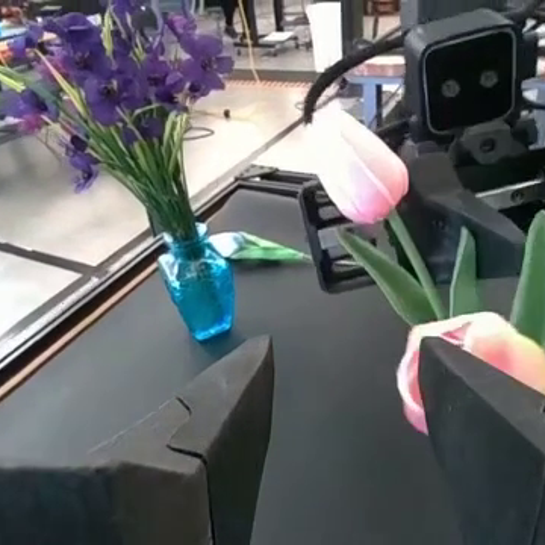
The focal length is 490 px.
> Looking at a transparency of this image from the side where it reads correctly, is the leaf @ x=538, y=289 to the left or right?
right
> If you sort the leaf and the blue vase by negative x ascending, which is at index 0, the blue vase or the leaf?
the leaf
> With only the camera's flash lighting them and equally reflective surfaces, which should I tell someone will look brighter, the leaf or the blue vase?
the leaf
